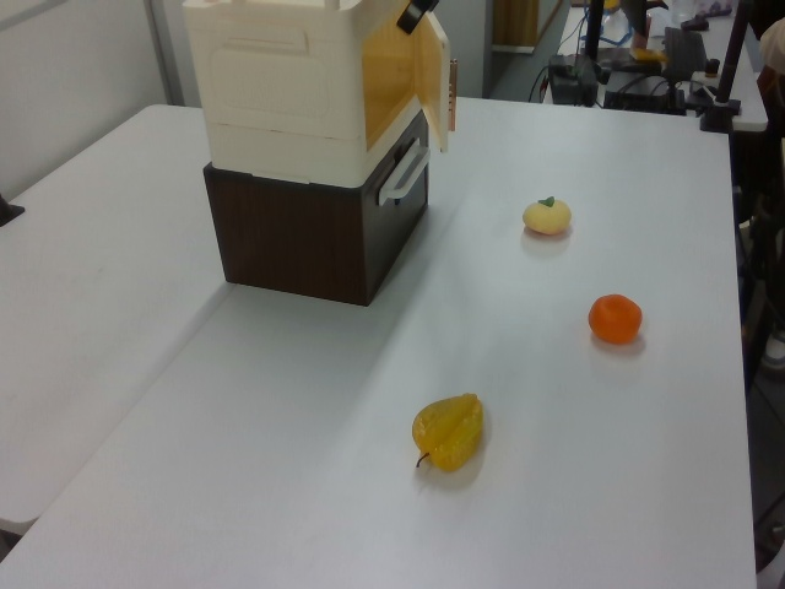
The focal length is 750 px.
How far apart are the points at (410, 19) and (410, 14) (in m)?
0.006
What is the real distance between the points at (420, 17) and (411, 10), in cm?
1.5
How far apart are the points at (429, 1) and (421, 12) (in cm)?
3.6
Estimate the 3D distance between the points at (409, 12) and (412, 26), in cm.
1.9
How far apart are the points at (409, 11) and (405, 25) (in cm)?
1.7
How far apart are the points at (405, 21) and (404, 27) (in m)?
0.007
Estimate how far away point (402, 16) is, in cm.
90.5
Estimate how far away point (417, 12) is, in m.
0.889
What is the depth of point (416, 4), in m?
0.869
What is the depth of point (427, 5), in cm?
86.3
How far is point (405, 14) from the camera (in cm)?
90.2
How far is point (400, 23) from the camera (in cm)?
90.5
